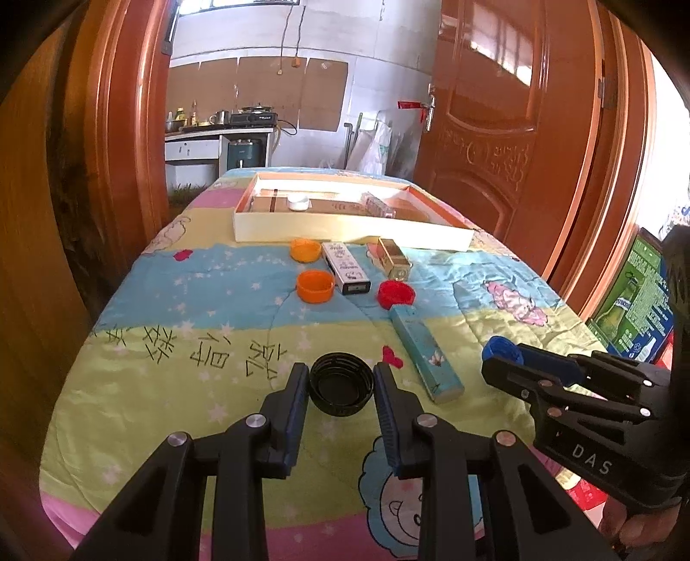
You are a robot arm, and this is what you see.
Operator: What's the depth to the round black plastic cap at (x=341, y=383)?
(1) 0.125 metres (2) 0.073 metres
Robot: 1
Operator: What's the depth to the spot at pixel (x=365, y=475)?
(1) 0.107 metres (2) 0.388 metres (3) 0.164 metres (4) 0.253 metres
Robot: 1
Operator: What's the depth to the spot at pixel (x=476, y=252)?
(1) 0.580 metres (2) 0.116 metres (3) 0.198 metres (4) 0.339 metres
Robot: 4
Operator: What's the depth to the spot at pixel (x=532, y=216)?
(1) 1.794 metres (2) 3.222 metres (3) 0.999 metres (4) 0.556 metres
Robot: 4
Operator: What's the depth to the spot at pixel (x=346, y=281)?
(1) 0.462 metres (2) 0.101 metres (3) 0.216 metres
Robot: 3
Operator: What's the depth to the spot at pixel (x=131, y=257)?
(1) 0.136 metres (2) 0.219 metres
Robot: 2
